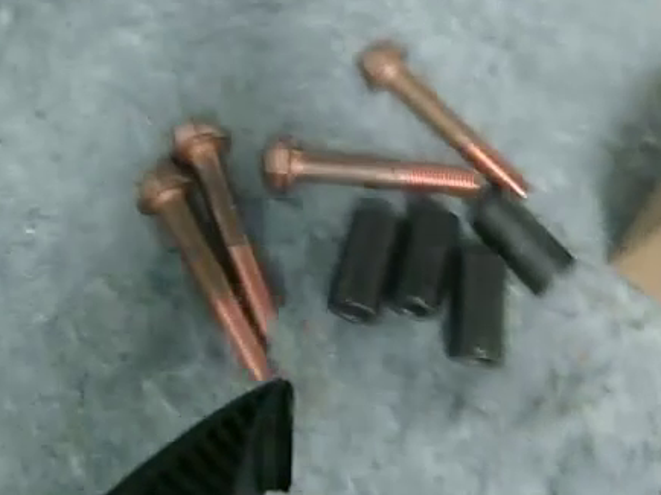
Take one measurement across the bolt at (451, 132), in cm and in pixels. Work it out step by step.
Physical size ≈ 7.1 cm
Edges: (367, 48), (507, 188)
Apparent size = √((507 - 367)² + (188 - 48)²) = 198 px
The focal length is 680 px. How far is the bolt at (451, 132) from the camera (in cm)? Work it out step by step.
Distance = focal length · physical size / apparent size = 680 · 7.1 / 198 = 24.4 cm
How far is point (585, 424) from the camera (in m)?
0.22
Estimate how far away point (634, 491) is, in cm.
21.2
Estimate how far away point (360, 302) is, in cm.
21.3
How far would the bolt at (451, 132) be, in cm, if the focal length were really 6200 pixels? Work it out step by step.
Distance = focal length · physical size / apparent size = 6200 · 7.1 / 198 = 222.3 cm
